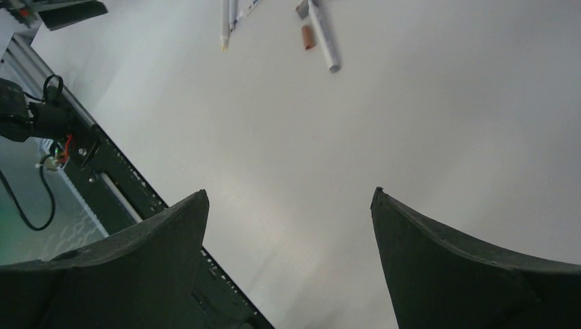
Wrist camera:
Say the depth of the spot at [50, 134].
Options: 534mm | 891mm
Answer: 534mm
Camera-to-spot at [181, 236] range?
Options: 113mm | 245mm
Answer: 113mm
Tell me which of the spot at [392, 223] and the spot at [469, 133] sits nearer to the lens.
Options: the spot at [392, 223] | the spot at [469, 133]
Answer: the spot at [392, 223]
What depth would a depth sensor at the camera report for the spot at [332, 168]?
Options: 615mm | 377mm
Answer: 377mm
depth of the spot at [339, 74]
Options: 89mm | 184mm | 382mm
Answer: 382mm
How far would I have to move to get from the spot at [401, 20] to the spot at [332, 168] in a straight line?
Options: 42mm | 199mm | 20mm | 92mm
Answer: 199mm
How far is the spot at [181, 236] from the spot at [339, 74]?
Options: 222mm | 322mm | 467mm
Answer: 322mm
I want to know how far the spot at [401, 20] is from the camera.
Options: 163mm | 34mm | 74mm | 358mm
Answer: 358mm
